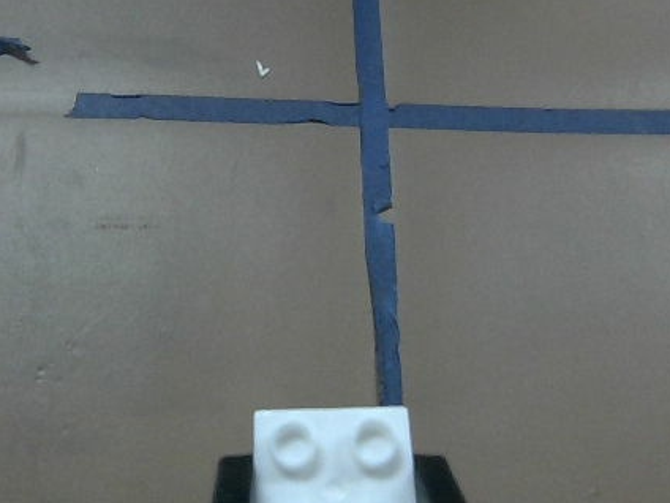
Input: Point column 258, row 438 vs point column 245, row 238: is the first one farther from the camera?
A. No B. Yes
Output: A
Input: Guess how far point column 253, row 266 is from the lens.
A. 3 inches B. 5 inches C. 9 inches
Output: C
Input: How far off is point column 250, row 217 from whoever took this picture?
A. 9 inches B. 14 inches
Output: A
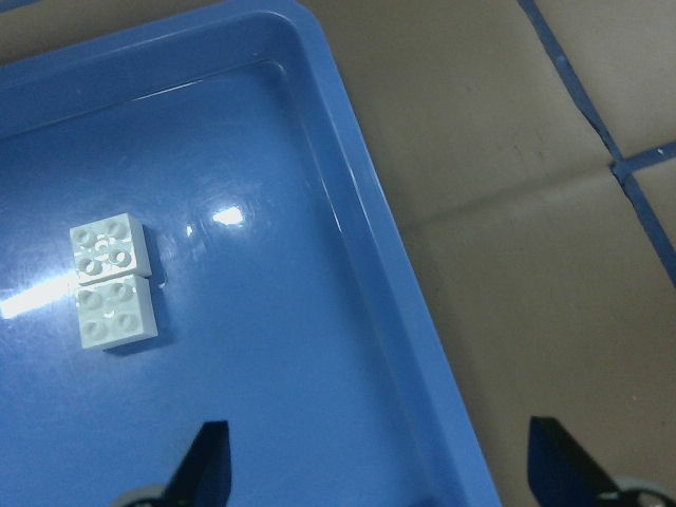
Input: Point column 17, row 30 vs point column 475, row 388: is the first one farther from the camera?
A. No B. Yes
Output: B
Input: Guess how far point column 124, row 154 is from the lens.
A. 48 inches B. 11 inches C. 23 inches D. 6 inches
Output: B
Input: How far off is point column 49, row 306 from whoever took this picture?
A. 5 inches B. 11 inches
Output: B
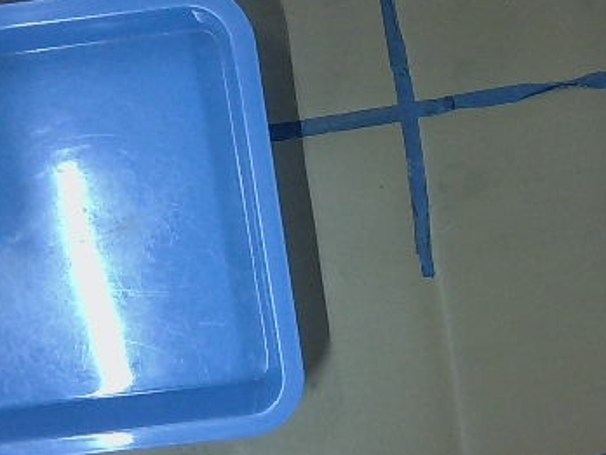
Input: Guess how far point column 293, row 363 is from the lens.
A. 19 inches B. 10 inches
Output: A
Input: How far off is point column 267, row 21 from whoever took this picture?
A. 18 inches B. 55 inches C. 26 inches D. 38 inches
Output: A
